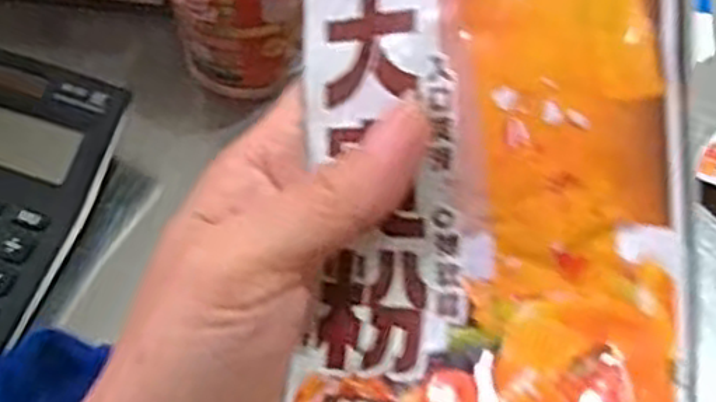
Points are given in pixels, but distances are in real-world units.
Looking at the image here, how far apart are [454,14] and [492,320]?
69 mm

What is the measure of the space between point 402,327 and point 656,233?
6.1 cm

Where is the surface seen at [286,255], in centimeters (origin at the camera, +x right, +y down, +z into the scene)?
(-1.5, 1.2, 20.6)

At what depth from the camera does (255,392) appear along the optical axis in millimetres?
211

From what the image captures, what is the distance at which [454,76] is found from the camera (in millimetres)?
212

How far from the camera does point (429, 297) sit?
21.9 centimetres

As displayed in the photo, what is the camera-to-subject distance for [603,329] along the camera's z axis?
19.9 centimetres

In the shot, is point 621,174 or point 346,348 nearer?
point 621,174

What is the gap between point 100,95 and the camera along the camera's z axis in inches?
14.66

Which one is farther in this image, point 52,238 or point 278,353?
point 52,238

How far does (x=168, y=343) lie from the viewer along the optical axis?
0.204 m

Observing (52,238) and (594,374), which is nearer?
(594,374)

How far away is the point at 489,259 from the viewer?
0.212 meters

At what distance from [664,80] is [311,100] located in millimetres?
84

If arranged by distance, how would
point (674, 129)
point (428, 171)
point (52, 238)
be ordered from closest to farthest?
point (674, 129)
point (428, 171)
point (52, 238)

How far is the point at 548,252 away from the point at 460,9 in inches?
2.26

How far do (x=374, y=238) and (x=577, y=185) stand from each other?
5.2cm

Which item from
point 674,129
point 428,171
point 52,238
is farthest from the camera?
point 52,238

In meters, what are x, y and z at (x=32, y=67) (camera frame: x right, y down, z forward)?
(-0.129, -0.053, 0.376)

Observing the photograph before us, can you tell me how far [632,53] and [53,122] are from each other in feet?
0.810

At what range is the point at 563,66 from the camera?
200mm

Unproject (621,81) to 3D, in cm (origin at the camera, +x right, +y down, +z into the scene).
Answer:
(5.5, -2.5, 19.6)

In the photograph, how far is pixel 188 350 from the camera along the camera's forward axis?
0.666 feet
